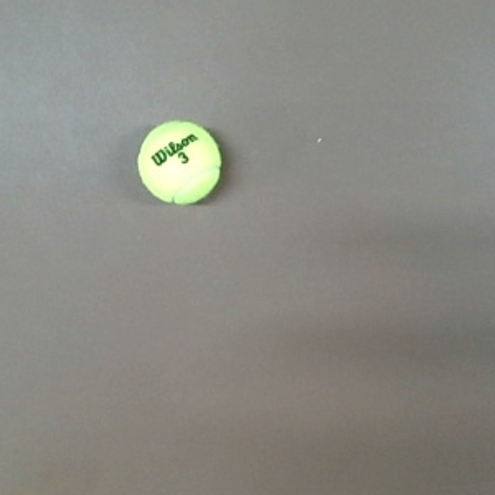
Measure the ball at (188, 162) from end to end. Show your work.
Physical size ≈ 6.7 cm
Endpoints: (137, 162), (220, 162)
Apparent size = 220 - 137 = 83 px
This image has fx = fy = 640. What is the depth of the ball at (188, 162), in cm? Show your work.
Distance = focal length · physical size / apparent size = 640 · 6.7 / 83 = 51.7 cm
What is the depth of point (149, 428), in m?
0.62
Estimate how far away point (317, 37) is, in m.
0.55
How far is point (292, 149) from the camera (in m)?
0.57
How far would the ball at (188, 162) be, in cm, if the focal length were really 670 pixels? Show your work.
Distance = focal length · physical size / apparent size = 670 · 6.7 / 83 = 54.1 cm
